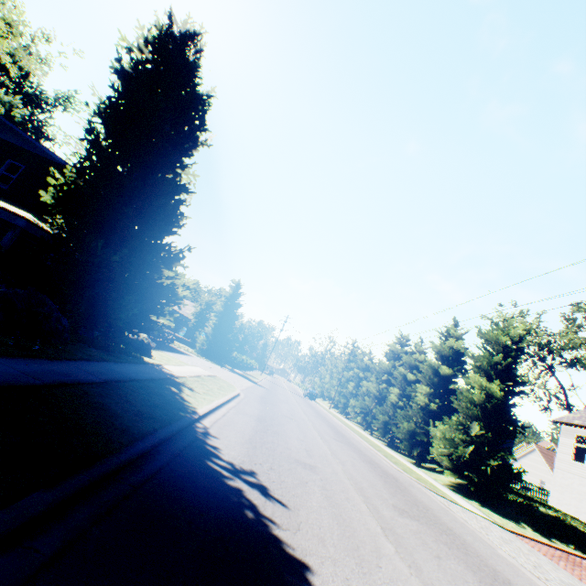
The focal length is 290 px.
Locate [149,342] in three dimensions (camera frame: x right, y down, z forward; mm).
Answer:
(-6958, 2423, 14227)

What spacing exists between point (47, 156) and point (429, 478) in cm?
2778

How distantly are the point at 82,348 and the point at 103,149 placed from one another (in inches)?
294

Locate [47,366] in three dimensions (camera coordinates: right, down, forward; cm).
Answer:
(-484, 145, 577)

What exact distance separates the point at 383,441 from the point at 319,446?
22.3 m

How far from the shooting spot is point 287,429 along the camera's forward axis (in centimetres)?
1165

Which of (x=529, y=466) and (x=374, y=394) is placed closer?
(x=374, y=394)

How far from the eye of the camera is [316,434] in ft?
45.4

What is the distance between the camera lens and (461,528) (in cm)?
855

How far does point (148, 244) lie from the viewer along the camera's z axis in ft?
34.8

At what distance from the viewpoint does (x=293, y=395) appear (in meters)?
39.8

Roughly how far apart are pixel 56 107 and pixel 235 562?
77.2m

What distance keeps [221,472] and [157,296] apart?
27.2ft

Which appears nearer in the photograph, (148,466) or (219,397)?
(148,466)

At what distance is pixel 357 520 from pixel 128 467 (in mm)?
4273

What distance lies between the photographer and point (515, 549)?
8852 mm

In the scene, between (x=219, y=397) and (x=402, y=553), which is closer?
(x=402, y=553)

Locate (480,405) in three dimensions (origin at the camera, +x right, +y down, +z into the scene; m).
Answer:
(11.01, 6.60, 17.23)

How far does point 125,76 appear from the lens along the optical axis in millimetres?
11547

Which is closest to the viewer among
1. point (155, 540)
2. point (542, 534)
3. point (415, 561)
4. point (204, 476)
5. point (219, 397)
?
point (155, 540)

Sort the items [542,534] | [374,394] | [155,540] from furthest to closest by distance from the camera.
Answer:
[374,394], [542,534], [155,540]

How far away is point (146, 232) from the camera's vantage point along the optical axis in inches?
510

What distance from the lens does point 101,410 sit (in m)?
4.84
